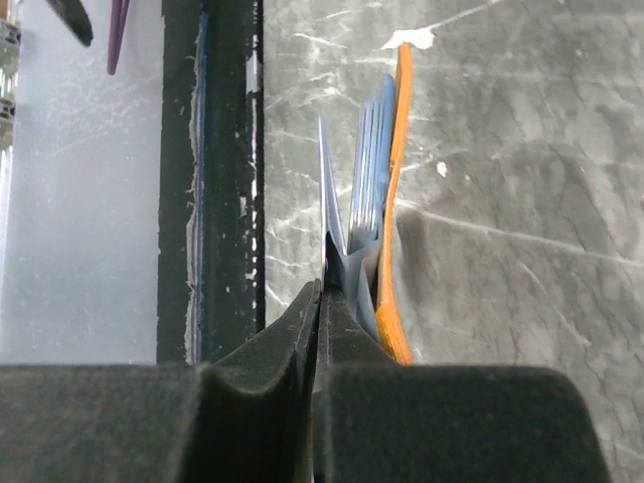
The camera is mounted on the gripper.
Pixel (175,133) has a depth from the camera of 0.384 meters.
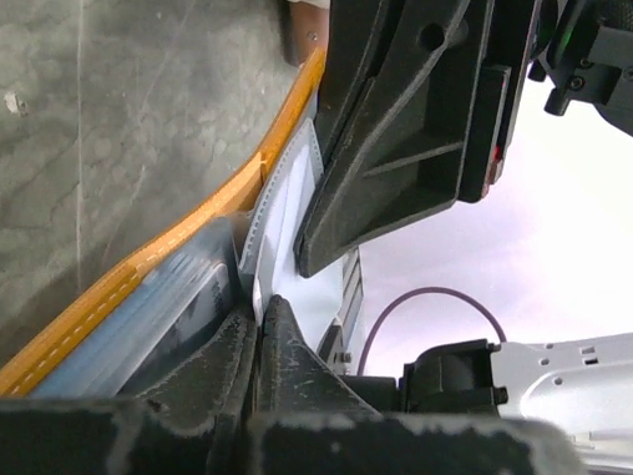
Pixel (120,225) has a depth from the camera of 0.188 meters.
